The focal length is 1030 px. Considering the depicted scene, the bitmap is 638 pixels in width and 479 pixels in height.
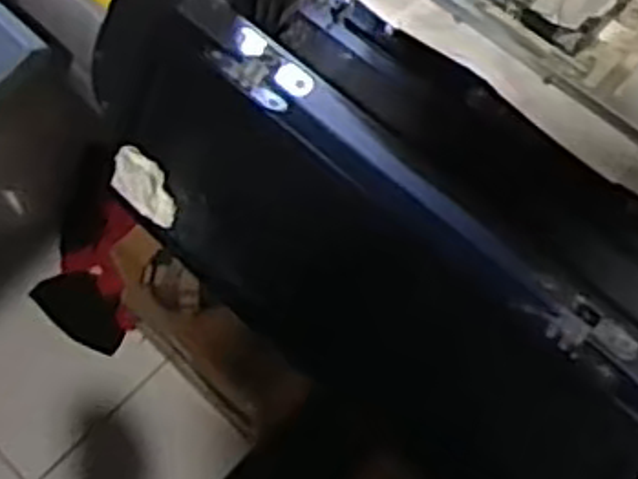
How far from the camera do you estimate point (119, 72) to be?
2.194 feet

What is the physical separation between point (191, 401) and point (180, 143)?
0.94 m

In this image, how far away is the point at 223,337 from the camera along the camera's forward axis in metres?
1.30

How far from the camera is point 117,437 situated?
1539 millimetres

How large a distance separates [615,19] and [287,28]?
0.29m

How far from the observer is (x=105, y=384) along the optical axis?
5.104 ft

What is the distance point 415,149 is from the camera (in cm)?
80.2

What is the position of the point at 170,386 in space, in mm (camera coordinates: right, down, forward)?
(-228, 224, 1589)

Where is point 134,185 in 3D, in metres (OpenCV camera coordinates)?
(-0.129, -0.038, 0.711)

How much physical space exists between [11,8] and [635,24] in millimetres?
366

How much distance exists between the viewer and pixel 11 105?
1.46 metres

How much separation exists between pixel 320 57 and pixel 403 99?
0.232 ft

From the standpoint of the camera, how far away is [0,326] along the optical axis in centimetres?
154.3

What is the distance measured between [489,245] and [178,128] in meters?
0.23

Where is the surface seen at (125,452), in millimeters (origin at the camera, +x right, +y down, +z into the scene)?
(-287, 312, 1534)

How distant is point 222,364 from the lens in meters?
1.31

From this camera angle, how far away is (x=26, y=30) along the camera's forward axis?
0.61 meters
